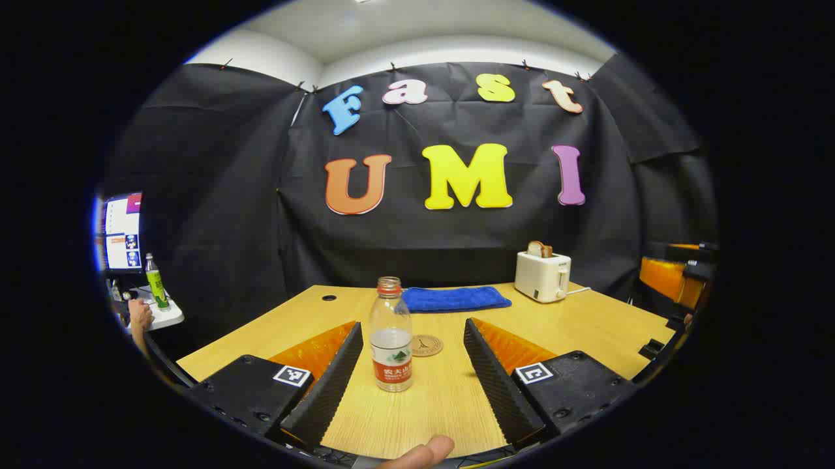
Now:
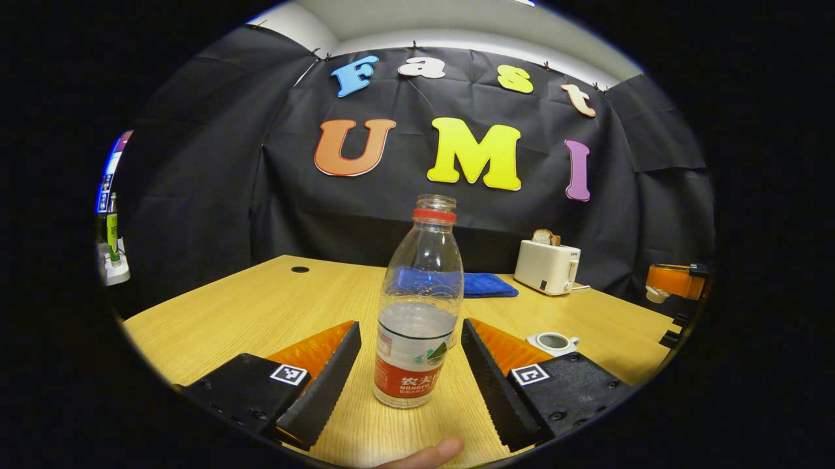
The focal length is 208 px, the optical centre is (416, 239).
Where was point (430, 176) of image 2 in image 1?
[428, 205]
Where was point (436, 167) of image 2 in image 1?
[432, 196]
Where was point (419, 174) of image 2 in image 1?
[418, 205]
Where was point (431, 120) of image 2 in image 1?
[421, 150]
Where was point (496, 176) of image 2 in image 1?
[487, 196]
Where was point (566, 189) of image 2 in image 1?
[559, 196]
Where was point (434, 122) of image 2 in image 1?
[424, 152]
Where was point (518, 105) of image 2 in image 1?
[502, 116]
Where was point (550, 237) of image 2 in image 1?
[542, 248]
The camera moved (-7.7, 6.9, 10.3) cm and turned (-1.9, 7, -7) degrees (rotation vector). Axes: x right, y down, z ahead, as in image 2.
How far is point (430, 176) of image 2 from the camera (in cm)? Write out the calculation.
Match in image 1: (428, 205)
Lens distortion: too large to triangulate
Estimated depth ≈ 64.7 cm
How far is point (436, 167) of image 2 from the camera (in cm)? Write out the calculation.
Match in image 1: (432, 196)
Lens distortion: too large to triangulate
Estimated depth ≈ 64.6 cm
